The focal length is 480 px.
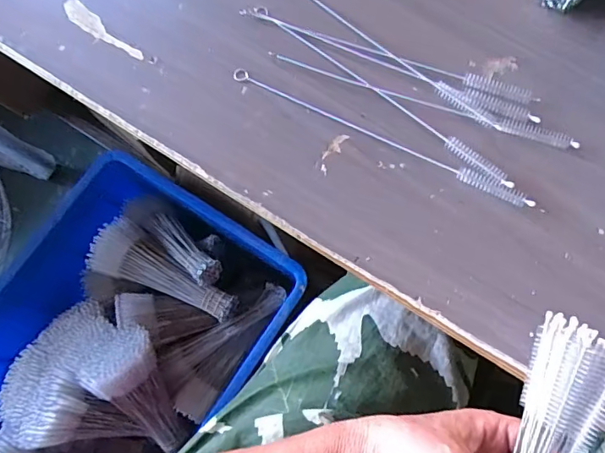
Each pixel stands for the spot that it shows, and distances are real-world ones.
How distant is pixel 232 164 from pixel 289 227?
6.2 cm

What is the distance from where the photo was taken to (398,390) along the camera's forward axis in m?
0.39

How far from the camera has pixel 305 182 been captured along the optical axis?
34.5cm

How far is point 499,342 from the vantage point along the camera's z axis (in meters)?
0.31

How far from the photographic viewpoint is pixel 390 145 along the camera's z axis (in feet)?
1.14

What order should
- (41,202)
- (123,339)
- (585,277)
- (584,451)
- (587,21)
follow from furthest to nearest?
(41,202)
(123,339)
(587,21)
(585,277)
(584,451)

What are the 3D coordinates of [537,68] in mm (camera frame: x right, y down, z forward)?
(178, -119, 354)

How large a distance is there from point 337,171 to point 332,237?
4.8 centimetres

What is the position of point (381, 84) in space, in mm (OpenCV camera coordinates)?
(59, -106, 359)

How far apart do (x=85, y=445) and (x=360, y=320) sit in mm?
641

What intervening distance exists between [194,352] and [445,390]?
0.51 meters

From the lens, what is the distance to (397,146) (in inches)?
13.66

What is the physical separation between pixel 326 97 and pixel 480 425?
251 mm

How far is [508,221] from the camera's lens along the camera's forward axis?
0.33 meters

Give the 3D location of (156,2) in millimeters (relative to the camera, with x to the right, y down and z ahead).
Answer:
(-113, -174, 387)

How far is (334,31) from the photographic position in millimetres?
373

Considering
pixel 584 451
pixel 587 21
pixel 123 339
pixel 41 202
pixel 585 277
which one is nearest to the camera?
pixel 584 451

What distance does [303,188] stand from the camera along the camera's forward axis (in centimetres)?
34.4

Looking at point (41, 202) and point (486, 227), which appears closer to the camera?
point (486, 227)

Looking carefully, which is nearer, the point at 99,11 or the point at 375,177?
the point at 375,177

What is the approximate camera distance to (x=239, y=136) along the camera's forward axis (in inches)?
13.95

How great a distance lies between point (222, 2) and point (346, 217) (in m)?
0.20

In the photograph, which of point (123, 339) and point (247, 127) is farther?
point (123, 339)
